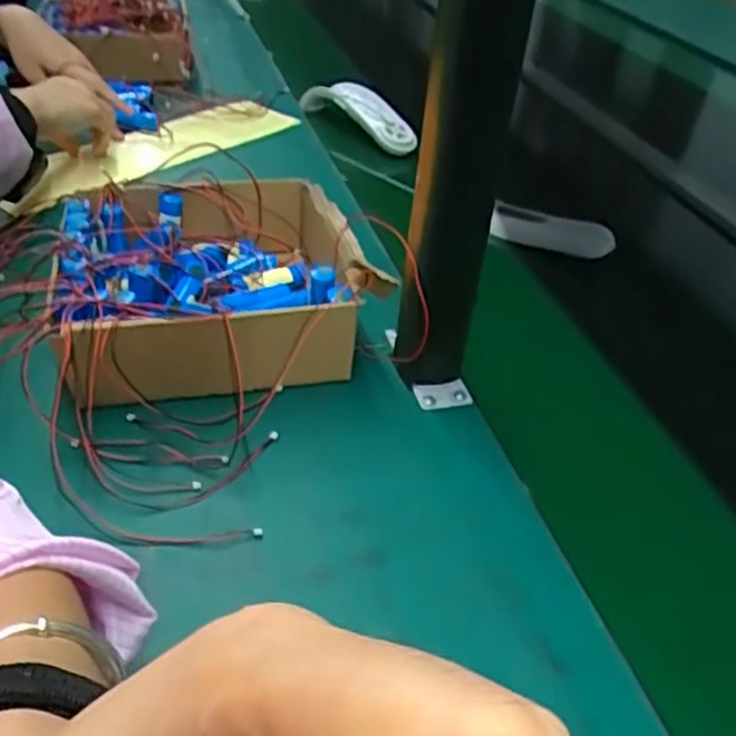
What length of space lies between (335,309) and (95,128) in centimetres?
43.1

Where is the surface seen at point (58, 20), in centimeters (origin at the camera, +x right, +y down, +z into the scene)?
(-39.0, -43.8, 93.2)

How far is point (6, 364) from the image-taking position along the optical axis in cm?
49.3

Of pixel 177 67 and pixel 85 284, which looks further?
pixel 177 67

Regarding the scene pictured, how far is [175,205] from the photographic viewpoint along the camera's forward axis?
605 mm

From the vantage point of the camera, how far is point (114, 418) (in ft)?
1.649

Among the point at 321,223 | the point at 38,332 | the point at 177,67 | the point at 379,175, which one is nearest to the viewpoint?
the point at 38,332

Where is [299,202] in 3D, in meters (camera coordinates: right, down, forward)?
(-0.060, -0.144, 0.642)

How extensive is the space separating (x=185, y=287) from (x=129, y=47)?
550 mm

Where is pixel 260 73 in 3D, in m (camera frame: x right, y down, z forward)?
(-0.158, -0.433, 1.085)

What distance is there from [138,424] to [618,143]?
83.5 cm

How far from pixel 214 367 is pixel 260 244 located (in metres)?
0.153

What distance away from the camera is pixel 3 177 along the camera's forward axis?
2.097ft

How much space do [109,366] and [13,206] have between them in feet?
1.025

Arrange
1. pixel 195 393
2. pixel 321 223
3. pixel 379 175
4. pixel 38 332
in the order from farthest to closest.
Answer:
pixel 379 175 → pixel 321 223 → pixel 195 393 → pixel 38 332

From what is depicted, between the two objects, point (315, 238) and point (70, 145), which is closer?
point (315, 238)

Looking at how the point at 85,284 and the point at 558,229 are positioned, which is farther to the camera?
the point at 558,229

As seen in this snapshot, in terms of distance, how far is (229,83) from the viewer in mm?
1140

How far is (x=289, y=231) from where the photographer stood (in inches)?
24.90

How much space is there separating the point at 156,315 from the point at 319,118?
23.26 inches

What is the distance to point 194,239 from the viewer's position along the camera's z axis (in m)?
0.616

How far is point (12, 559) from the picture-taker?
0.274 m

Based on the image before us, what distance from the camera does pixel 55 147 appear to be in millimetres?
785
